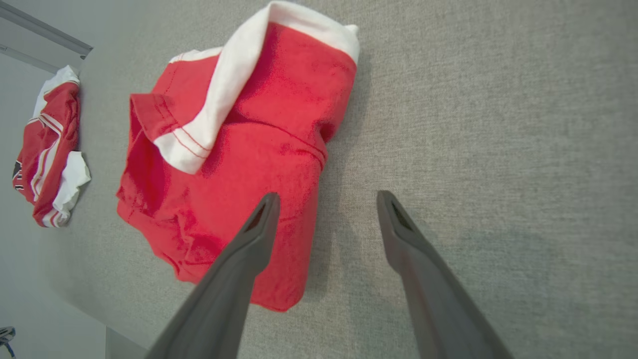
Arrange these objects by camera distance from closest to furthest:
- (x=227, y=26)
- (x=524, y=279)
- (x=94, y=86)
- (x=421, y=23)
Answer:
(x=524, y=279) < (x=421, y=23) < (x=227, y=26) < (x=94, y=86)

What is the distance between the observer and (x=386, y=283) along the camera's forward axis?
0.445 feet

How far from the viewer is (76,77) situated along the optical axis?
1.396ft

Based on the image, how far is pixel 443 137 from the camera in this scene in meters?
0.13

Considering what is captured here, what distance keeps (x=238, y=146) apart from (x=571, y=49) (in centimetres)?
17.8

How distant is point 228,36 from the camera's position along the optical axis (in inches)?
8.98

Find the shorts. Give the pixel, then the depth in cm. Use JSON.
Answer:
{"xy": [239, 150], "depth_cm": 14.4}

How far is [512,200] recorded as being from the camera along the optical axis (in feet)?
0.38

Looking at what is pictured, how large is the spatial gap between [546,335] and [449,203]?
0.229 feet

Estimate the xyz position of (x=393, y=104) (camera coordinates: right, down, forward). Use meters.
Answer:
(0.045, -0.044, 0.146)

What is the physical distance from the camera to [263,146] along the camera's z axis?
0.14 metres

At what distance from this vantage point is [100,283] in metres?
0.29

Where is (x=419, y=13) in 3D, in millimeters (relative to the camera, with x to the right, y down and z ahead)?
(62, -101, 148)

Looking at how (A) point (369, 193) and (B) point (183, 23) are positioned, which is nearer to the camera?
(A) point (369, 193)

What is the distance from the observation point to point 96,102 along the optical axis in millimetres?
348

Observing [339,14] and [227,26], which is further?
[227,26]

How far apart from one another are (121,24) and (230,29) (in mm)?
295

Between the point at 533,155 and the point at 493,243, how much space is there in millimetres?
46
